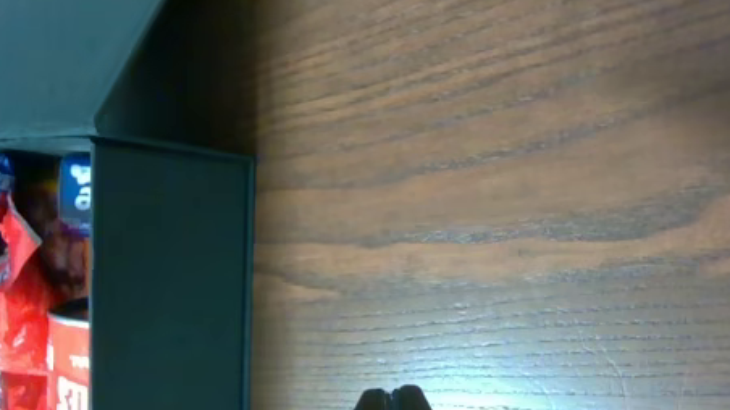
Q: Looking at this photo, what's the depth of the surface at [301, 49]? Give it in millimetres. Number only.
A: 245
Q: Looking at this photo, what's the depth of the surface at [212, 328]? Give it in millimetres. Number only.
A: 234
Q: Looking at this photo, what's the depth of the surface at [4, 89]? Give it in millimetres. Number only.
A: 241
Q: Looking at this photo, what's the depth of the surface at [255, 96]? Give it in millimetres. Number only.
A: 258
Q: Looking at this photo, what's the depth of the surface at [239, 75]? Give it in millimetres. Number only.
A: 264
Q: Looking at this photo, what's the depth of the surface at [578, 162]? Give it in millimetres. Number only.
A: 180
